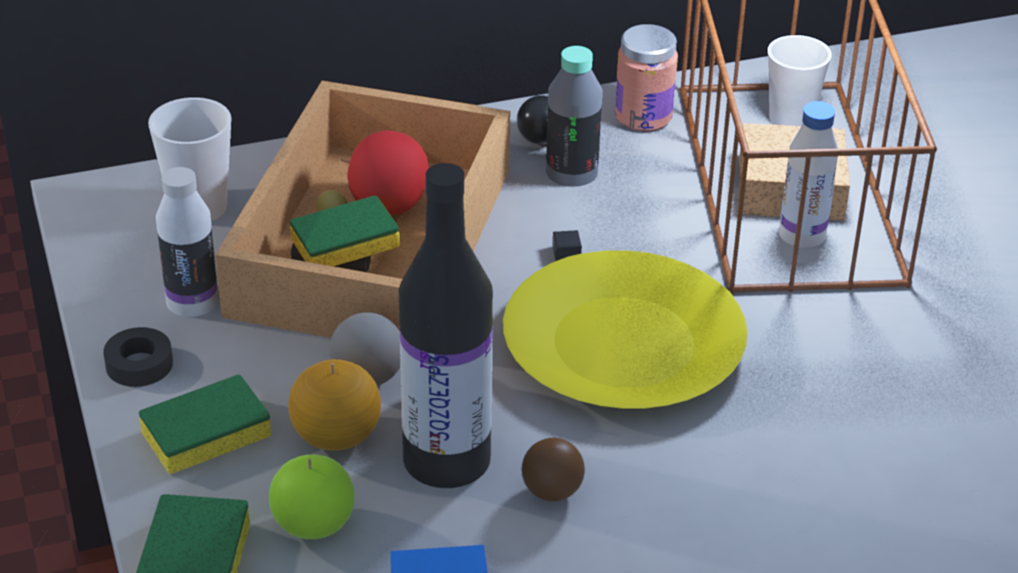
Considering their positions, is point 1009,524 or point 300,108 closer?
point 1009,524

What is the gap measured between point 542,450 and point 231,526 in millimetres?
263

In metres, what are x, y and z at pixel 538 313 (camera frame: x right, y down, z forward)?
(0.028, 0.026, 1.834)

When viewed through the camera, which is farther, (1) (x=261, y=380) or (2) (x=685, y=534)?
(1) (x=261, y=380)

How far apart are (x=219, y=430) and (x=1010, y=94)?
985 mm

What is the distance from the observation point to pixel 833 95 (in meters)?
2.149

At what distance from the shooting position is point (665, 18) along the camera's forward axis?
101.35 inches

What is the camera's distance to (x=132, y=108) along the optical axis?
7.888 ft

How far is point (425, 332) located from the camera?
5.134 feet

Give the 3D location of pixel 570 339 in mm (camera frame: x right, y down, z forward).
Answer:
(57, 49, 1817)

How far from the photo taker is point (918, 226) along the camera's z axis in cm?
184.3

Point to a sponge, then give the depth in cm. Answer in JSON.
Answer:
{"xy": [204, 423], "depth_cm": 168.9}

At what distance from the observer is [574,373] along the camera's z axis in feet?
5.838

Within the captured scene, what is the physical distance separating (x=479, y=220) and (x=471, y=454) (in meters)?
0.340

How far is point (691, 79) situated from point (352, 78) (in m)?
0.561

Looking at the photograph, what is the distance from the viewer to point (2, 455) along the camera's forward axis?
2980 millimetres

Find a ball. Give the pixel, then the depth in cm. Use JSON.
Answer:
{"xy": [368, 344], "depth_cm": 172.4}

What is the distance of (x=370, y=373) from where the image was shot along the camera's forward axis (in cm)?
173.1

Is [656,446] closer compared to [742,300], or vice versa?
[656,446]
